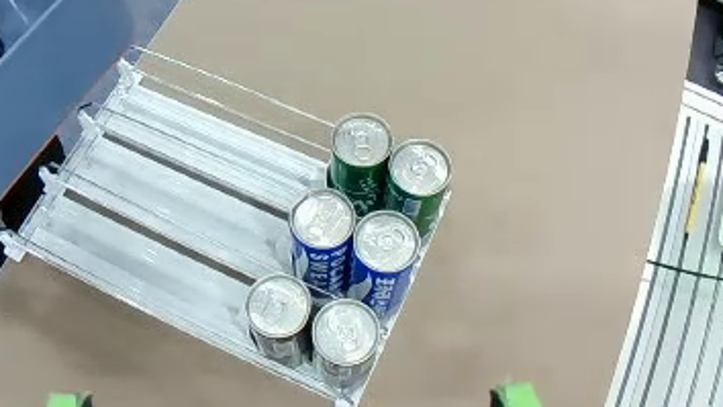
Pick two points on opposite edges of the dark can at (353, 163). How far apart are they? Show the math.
Actual size ≈ 4.5 cm
Edges: (332, 161), (387, 168)
Size in the image = √((387 - 332)² + (168 - 161)²) = 55 px
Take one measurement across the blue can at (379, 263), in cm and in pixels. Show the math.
Actual size ≈ 4.6 cm
Edges: (354, 256), (410, 273)
Size in the image = √((410 - 354)² + (273 - 256)²) = 59 px
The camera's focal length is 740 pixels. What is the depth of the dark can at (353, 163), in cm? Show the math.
Distance from the camera = focal length · actual size / size in the image = 740 · 4.5 / 55 = 60.5 cm
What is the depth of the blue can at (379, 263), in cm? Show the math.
Distance from the camera = focal length · actual size / size in the image = 740 · 4.6 / 59 = 57.7 cm
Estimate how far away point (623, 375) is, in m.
0.78
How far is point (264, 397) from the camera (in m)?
0.65
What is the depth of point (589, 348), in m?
0.66
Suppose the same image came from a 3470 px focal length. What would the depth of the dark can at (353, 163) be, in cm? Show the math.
Distance from the camera = focal length · actual size / size in the image = 3470 · 4.5 / 55 = 283.9 cm
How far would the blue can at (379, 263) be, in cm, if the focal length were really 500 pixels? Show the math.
Distance from the camera = focal length · actual size / size in the image = 500 · 4.6 / 59 = 39.0 cm
